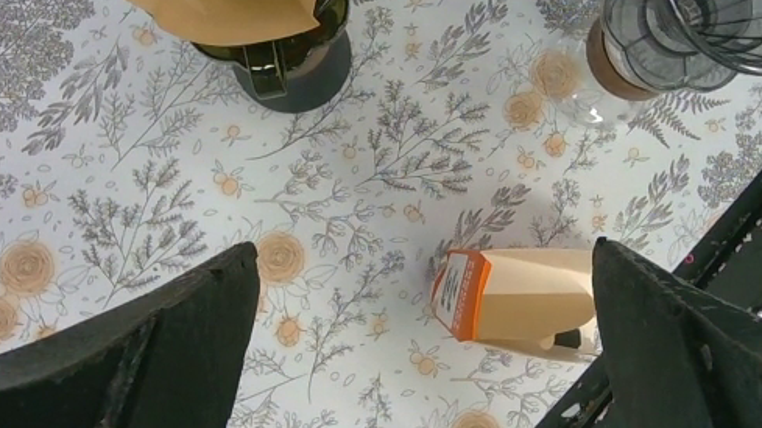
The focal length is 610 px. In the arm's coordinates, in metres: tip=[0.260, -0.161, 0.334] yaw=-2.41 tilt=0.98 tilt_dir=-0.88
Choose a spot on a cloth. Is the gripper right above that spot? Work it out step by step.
Cloth: at (423, 271)
Going straight down, the gripper lands at: (400, 251)
Error right in the image ~ 0.017 m
Error up in the image ~ -0.015 m
Image right, in the arm's axes = (cos(yaw), sin(yaw)) = (cos(-2.41), sin(-2.41)) = (-0.744, -0.668)
Image up, in the arm's axes = (-sin(yaw), cos(yaw)) = (0.668, -0.744)
Move = error right * image right + error up * image up = 0.017 * (-0.744, -0.668) + (-0.015) * (0.668, -0.744) = (-0.023, 0.000) m
Goal = tip + move = (0.260, -0.161) + (-0.023, 0.000) = (0.237, -0.161) m
Distance to move = sqrt((-0.023)**2 + 0.000**2) = 0.023 m
Lined up (within 0.02 m)? 0.023 >= 0.02, so no
